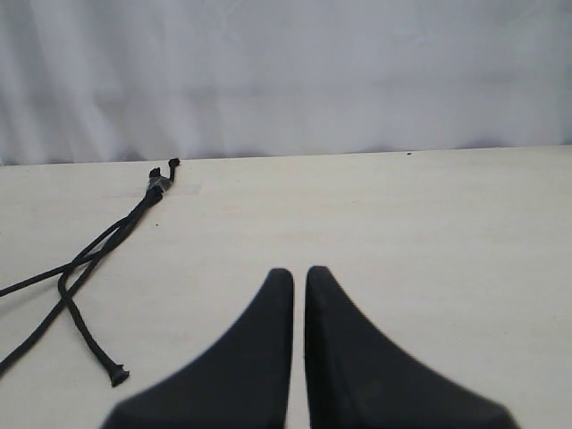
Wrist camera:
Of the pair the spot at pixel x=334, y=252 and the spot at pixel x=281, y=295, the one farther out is the spot at pixel x=334, y=252.
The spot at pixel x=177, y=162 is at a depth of 745 mm.
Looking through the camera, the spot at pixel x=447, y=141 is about 728 mm away.
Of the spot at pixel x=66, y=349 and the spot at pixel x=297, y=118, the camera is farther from the spot at pixel x=297, y=118.
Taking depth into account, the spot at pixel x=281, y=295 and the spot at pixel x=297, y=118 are 645 mm apart.
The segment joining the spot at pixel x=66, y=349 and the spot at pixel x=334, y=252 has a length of 279 mm.
